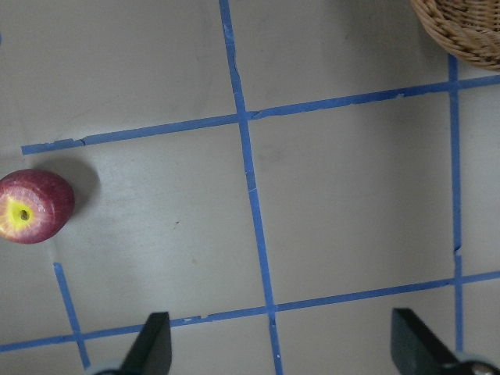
[request] What's the distance from the claw tips to the red apple?
[reply] 30.0 cm
